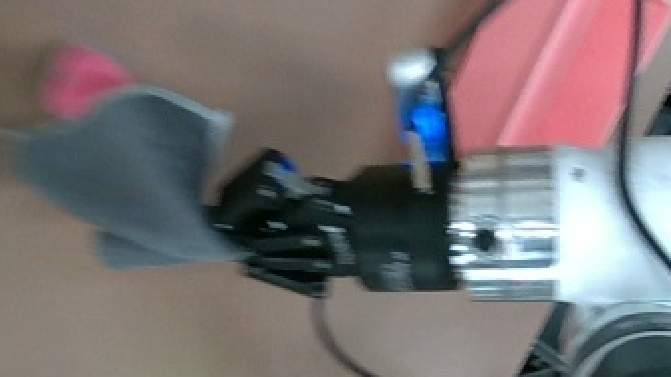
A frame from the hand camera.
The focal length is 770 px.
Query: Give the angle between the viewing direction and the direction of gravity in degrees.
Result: 52
